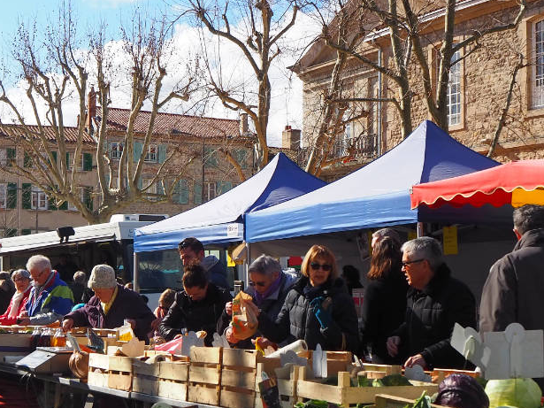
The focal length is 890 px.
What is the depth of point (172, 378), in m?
4.86
